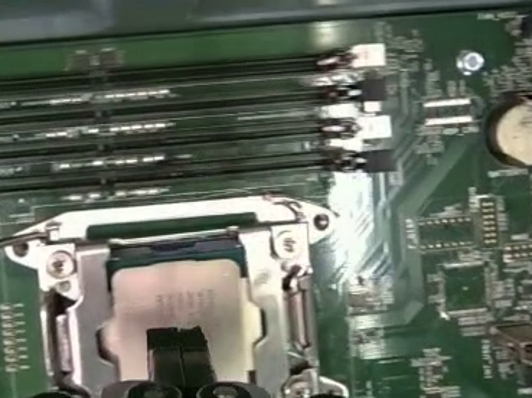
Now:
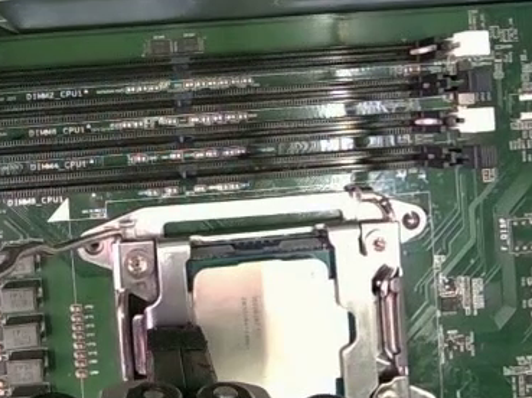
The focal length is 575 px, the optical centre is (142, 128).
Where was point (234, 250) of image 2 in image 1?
[152, 251]
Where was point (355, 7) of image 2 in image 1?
[265, 21]
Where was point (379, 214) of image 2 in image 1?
[290, 215]
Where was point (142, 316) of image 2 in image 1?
[65, 314]
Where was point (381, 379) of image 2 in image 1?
[292, 371]
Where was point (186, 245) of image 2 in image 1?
[106, 247]
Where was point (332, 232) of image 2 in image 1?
[245, 234]
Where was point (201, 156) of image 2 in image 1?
[121, 163]
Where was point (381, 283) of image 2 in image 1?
[290, 281]
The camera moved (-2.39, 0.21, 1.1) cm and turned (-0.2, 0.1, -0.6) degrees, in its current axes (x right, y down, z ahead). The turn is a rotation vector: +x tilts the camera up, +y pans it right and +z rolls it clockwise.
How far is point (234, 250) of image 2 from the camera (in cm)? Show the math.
In image 1: (152, 251)
Lens distortion: small
Without the rotation = (152, 251) rotated by (0.2, -0.1, 0.6) degrees = (150, 249)
Shift in x = 150 − 234 = -84 px
Pixels from centre = 150 − 142 = 8 px
Depth = (focal length × move right − pixels from centre × move ahead) ÷ shift = (575 × (-2.39) − 8 × 1.1) ÷ (-84) = (-1374.25 − 8.8) ÷ (-84) = -1383.05 ÷ (-84) = 16.5 cm
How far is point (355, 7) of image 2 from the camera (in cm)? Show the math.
In image 1: (265, 21)
Lens distortion: small
Without the rotation = (265, 21) rotated by (0.2, -0.1, 0.6) degrees = (265, 20)
Shift in x = 265 − 355 = -90 px
Pixels from centre = 265 − 142 = 123 px
Depth = (focal length × move right − pixels from centre × move ahead) ÷ shift = (575 × (-2.39) − 123 × 1.1) ÷ (-90) = (-1374.25 − 135.3) ÷ (-90) = -1509.55 ÷ (-90) = 16.8 cm
